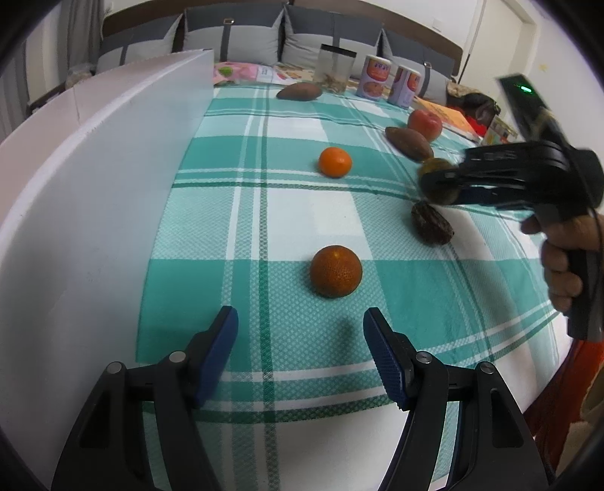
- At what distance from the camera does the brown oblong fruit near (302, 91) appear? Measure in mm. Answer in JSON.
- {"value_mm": 350}
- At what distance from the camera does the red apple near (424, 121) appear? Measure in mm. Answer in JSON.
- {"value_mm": 323}
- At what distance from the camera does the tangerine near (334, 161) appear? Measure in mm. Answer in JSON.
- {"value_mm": 208}
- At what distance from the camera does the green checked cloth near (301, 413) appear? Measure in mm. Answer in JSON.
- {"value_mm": 98}
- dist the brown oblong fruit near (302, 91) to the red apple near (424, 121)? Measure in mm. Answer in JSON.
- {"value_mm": 225}
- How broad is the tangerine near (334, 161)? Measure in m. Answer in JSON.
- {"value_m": 0.033}
